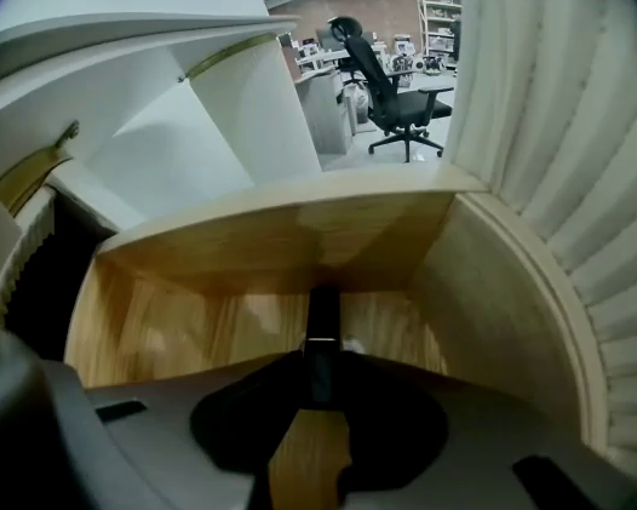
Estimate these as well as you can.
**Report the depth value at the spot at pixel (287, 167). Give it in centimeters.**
57.6 cm

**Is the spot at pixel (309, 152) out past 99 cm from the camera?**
no

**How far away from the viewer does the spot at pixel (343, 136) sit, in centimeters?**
145.2 cm

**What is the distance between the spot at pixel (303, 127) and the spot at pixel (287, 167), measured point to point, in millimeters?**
142 mm

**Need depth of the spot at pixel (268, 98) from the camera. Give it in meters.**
0.388 m

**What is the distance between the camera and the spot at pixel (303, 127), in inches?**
21.0 in

